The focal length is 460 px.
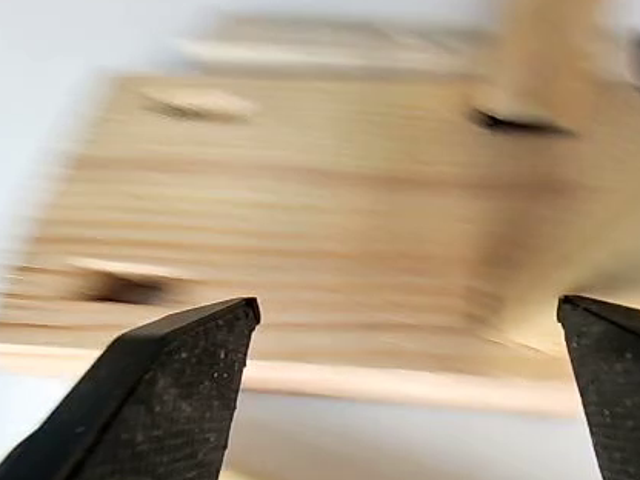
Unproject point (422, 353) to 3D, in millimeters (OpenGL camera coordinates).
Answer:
(30, -33, -131)

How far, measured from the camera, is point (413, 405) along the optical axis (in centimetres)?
14.8

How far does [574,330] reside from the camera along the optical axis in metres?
0.080

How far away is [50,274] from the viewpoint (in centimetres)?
17.2

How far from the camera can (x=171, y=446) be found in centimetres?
6.9

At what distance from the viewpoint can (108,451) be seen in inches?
2.30

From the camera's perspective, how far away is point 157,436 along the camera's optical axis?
67mm

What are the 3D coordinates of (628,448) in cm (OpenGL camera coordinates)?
(4.7, -3.2, -6.3)

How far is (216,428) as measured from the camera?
84 millimetres

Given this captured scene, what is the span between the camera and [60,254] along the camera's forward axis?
17.6 centimetres

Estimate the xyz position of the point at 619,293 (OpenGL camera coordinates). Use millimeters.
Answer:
(60, -10, -86)

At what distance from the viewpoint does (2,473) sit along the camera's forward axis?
56 millimetres
